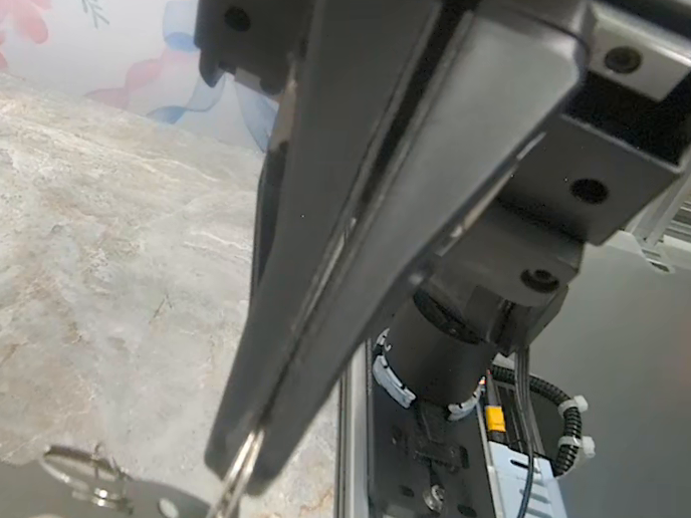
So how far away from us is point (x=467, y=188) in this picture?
4.4 in.
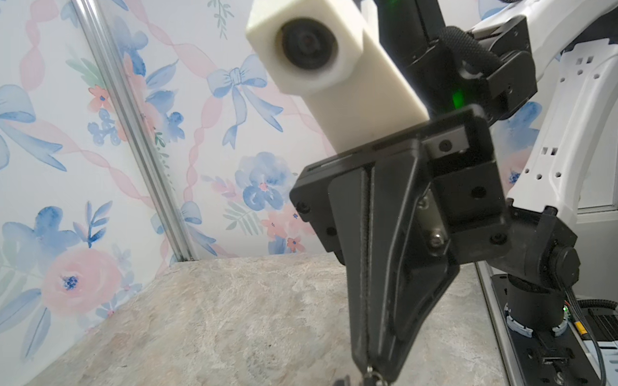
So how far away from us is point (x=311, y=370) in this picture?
16.5 in.
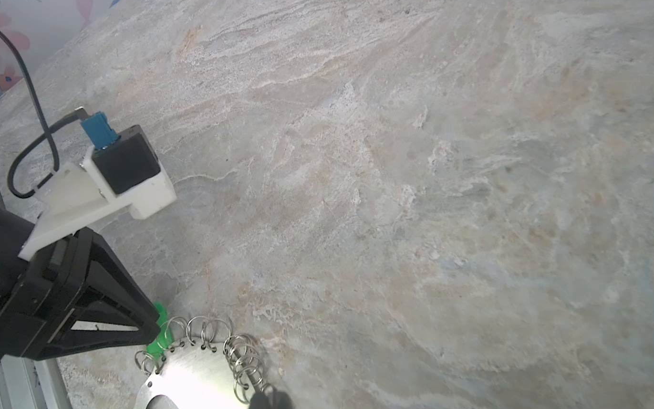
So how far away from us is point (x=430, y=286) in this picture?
9.8 in.
